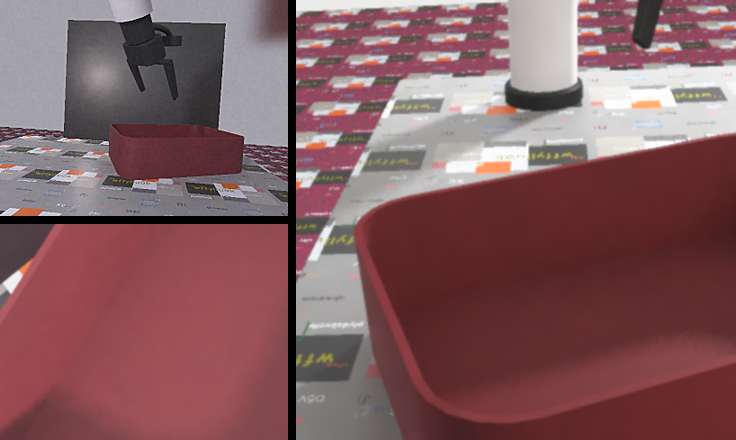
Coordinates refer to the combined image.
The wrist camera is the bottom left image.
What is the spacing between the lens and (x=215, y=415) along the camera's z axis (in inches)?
11.24

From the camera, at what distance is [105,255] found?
1.018 ft

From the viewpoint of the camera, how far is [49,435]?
0.313 meters

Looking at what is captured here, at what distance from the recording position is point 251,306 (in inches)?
11.96

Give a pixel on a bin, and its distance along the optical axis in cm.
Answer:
(236, 380), 28.9 cm

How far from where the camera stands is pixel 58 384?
1.063ft

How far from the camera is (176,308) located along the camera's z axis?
0.319m
